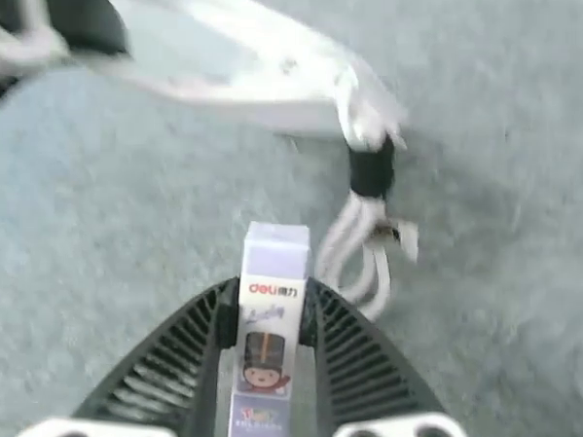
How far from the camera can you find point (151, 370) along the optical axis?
9.0 centimetres

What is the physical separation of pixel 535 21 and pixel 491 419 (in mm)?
306

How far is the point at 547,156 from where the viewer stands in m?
0.277

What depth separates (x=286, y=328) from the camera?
12.3 centimetres

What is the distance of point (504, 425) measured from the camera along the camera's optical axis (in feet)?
0.664

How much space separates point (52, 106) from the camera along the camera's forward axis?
500 mm

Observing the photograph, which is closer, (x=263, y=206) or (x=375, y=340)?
(x=375, y=340)

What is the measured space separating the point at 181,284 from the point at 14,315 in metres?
0.140

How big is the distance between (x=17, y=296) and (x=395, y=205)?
0.296 meters

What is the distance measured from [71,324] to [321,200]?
197 mm

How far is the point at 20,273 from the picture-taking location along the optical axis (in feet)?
1.177

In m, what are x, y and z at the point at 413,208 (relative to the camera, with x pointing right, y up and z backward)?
(0.079, 0.006, -0.283)

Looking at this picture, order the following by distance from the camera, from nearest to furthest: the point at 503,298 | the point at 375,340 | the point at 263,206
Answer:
the point at 375,340, the point at 503,298, the point at 263,206

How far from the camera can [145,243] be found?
13.30 inches

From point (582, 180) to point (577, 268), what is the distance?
0.198 feet

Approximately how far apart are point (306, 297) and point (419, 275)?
14.9cm

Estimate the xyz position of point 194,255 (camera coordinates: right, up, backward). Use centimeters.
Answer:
(-7.0, -2.7, -31.6)

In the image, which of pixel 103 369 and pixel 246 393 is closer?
pixel 246 393

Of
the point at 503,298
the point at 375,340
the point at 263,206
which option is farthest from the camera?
the point at 263,206

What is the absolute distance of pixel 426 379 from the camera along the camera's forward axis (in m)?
0.224

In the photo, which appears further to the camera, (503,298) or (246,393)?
(503,298)

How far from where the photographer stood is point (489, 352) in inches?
8.71

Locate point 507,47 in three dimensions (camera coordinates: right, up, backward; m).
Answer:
(0.169, 0.134, -0.342)
